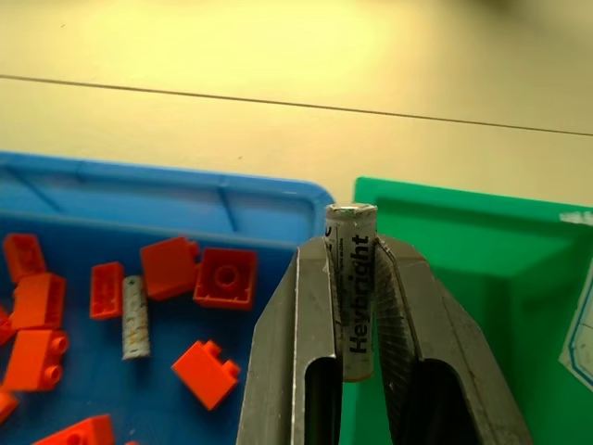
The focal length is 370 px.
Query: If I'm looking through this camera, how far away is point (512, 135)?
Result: 272 millimeters.
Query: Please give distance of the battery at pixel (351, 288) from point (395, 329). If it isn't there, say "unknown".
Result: 27 millimeters.
